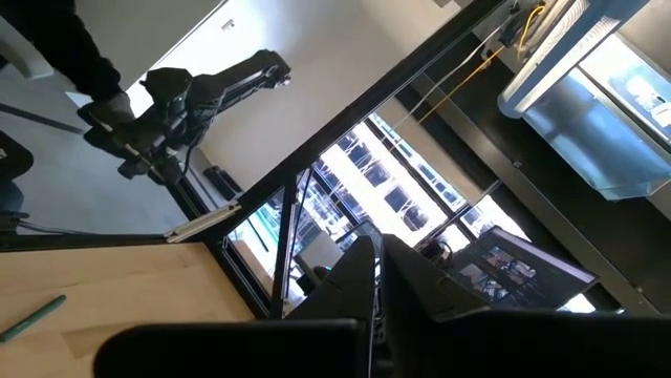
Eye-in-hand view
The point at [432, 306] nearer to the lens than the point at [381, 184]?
Yep.
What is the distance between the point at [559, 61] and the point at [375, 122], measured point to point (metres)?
1.74
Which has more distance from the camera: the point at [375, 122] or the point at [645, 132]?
point at [375, 122]
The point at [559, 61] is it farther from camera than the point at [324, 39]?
Nope.
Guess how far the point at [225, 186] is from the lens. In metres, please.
3.32
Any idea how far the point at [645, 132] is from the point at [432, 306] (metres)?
2.80
